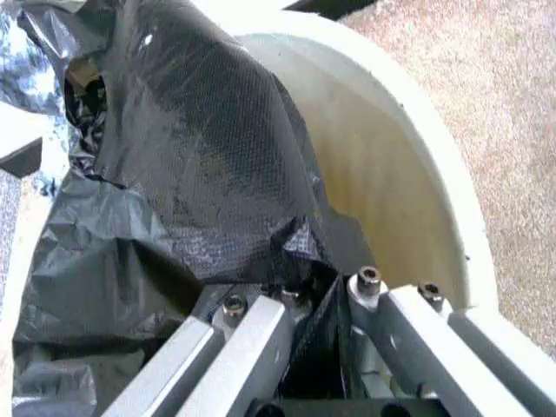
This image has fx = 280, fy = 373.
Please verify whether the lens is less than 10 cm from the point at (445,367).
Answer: Yes
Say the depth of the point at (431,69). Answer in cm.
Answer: About 42.0 cm
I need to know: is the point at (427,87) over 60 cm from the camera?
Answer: No
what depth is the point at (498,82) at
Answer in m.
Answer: About 0.387 m
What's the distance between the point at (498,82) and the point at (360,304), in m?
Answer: About 0.438 m
